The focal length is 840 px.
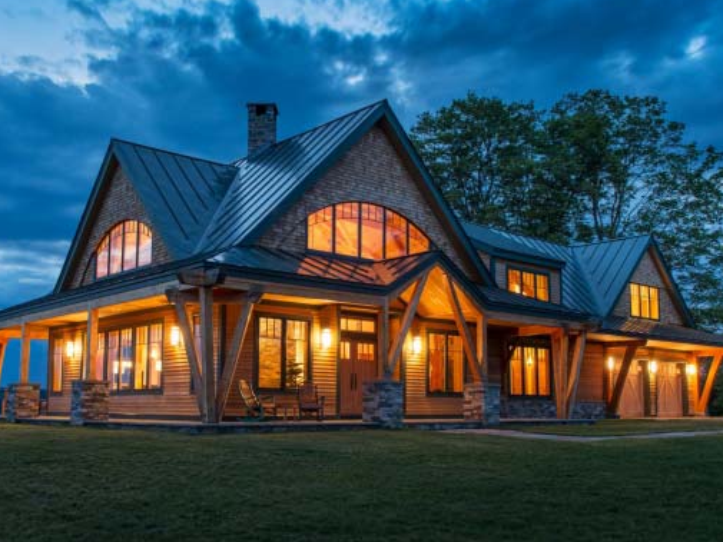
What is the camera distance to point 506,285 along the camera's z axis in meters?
26.2

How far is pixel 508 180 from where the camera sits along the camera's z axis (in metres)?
42.9

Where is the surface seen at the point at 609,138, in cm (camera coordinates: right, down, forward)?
(1246, -670, 4264)

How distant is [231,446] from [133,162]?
40.9 feet

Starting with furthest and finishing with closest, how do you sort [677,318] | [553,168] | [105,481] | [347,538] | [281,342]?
[553,168]
[677,318]
[281,342]
[105,481]
[347,538]

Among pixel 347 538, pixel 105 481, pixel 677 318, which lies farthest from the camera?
pixel 677 318

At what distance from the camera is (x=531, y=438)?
15.5m

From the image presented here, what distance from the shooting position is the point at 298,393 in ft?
59.4

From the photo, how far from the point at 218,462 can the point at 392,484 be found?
2395 mm

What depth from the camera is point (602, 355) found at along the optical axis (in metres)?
29.3

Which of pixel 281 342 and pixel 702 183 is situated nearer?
pixel 281 342

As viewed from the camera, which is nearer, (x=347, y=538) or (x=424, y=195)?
(x=347, y=538)

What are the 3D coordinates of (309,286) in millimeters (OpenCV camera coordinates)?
(-1043, 319, 16964)

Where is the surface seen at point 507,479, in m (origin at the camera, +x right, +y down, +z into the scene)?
(1.74, 2.49, 10.01)

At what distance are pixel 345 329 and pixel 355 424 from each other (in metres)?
4.07

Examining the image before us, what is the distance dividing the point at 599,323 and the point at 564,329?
100 cm

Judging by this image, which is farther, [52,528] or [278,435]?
[278,435]

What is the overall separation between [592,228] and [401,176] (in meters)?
23.7

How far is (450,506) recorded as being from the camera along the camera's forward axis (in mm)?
8376

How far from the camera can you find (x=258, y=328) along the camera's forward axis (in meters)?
18.8

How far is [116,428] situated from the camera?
16.9m

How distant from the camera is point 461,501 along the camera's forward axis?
8.70 m

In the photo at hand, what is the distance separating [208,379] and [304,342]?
4376 millimetres
